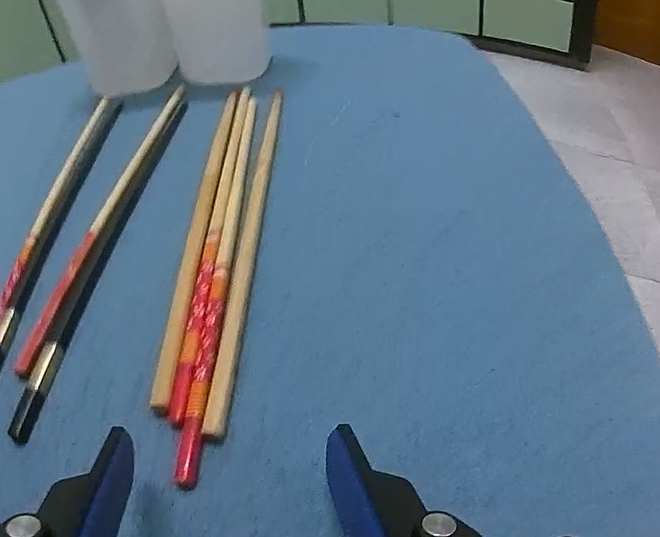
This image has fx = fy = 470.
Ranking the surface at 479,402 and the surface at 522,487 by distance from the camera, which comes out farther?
The surface at 479,402.
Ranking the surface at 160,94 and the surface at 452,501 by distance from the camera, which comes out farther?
The surface at 160,94.
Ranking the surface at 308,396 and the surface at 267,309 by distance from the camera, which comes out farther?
The surface at 267,309.
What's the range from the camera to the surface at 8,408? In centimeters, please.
Around 14.1cm.
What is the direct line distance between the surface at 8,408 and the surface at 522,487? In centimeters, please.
Around 18.3cm.
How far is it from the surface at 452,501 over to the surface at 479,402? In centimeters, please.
Around 3.5cm.
